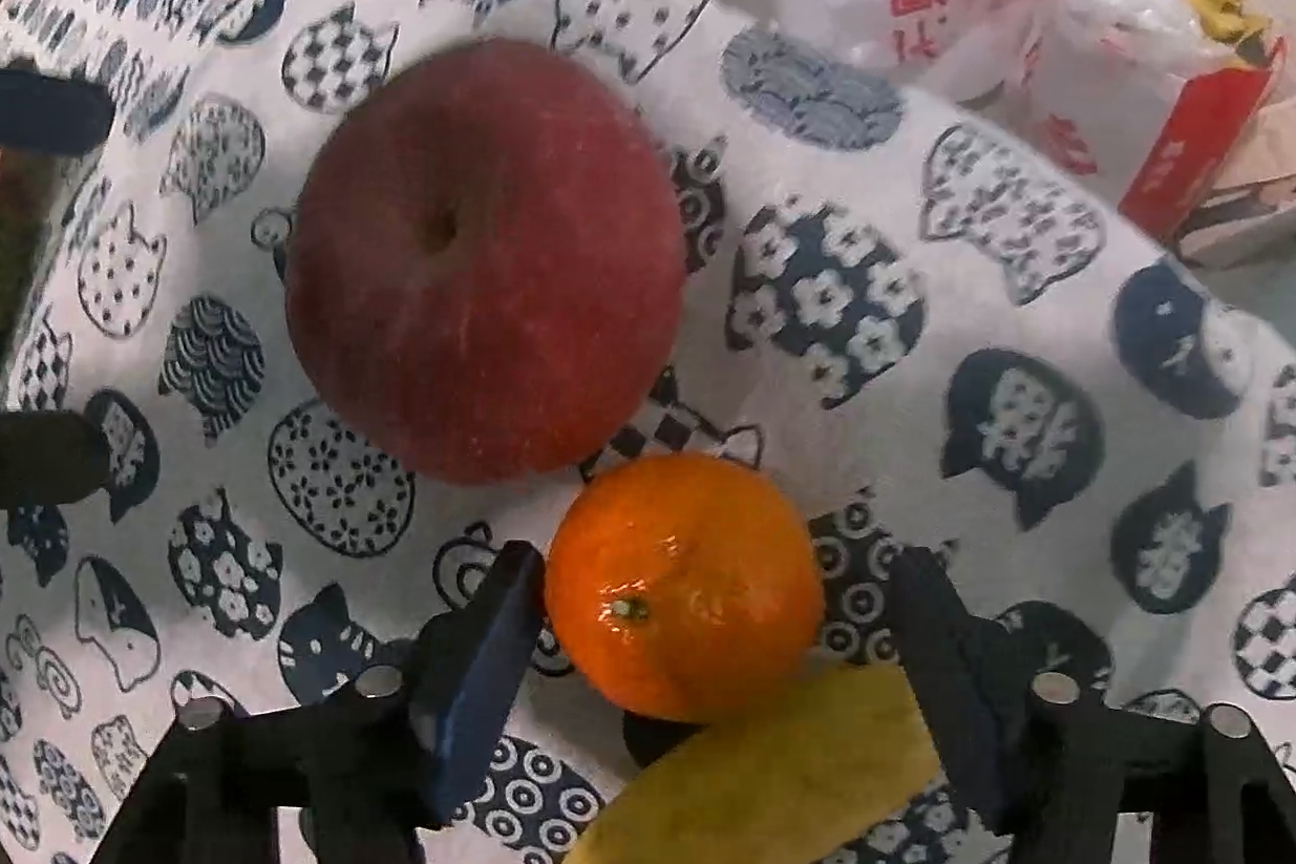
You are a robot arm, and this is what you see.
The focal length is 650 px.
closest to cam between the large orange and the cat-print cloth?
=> the large orange
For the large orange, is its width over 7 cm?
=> no
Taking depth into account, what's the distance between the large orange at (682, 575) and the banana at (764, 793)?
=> 4.7 cm
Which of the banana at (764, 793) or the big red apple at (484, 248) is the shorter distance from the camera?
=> the big red apple
